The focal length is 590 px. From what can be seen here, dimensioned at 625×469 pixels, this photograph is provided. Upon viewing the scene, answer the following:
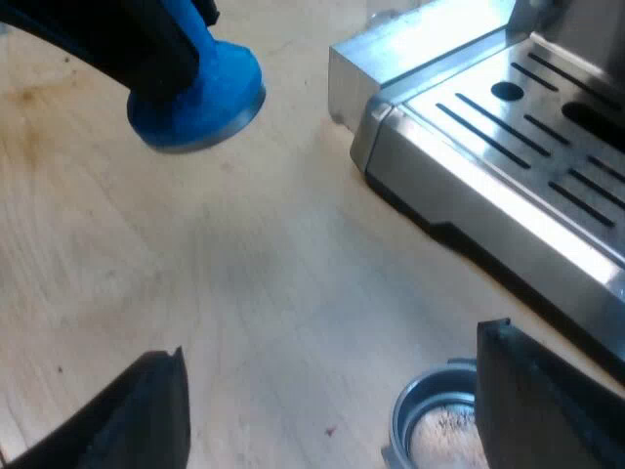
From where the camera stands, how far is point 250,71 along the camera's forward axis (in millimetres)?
208

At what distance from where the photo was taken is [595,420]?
7.6 cm

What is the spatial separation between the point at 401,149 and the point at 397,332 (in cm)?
10.0

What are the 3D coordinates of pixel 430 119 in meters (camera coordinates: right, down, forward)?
(0.059, -0.069, 0.327)

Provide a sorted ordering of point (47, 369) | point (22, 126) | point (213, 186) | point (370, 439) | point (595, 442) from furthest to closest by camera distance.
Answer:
point (22, 126), point (213, 186), point (47, 369), point (370, 439), point (595, 442)

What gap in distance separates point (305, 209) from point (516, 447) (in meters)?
0.27

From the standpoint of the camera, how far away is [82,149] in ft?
1.29

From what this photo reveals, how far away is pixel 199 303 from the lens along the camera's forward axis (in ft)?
1.04

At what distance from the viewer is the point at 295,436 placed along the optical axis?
273 mm

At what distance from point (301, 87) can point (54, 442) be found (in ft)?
1.27

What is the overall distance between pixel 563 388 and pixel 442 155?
240 mm

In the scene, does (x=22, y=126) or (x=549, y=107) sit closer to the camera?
(x=549, y=107)

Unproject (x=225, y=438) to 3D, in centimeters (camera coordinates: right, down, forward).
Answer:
(-4.4, 8.7, 27.2)

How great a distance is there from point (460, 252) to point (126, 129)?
0.24 meters

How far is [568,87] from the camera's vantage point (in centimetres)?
34.6

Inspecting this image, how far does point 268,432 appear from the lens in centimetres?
27.4

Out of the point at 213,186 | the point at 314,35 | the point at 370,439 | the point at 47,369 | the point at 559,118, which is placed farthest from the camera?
the point at 314,35

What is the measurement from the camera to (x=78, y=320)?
1.017 ft

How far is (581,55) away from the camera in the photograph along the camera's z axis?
0.36 metres

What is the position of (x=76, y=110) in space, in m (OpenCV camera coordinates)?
(-0.170, -0.094, 0.419)

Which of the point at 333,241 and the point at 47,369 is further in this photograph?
the point at 333,241

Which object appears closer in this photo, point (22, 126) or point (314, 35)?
point (22, 126)

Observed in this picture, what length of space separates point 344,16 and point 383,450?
0.37 meters
